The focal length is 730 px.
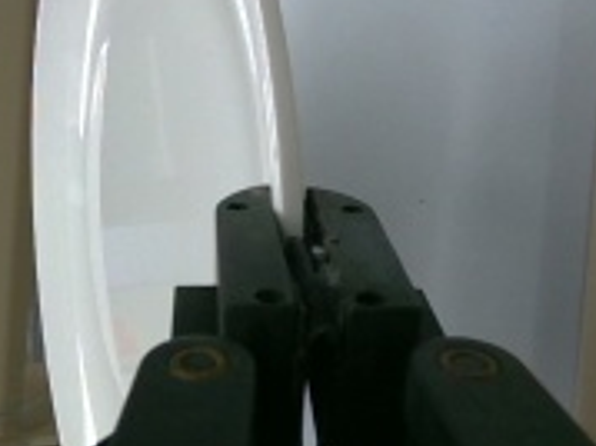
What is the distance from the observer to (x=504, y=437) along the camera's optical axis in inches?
2.46

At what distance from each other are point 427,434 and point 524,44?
0.171m

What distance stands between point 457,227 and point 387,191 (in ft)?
0.105

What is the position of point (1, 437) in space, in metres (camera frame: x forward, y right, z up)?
(1.415, -0.597, -0.432)

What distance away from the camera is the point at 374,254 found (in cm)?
9.4

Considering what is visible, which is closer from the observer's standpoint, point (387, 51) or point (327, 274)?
point (327, 274)

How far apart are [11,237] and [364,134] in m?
1.312

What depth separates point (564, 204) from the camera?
0.663 feet

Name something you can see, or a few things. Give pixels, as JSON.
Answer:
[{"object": "plate", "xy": [158, 114]}]

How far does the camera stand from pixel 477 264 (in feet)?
0.731

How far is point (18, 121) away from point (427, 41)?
52.71 inches

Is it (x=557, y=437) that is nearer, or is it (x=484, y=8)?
(x=557, y=437)

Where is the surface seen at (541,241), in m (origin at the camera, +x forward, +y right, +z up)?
(0.207, 0.066, -0.005)

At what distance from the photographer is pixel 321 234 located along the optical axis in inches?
4.17

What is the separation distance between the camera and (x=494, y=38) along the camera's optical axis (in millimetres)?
222

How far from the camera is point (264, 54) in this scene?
10.9 cm

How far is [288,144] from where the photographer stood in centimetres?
11.1

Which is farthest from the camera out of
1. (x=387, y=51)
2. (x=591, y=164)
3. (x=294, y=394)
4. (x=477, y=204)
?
(x=387, y=51)
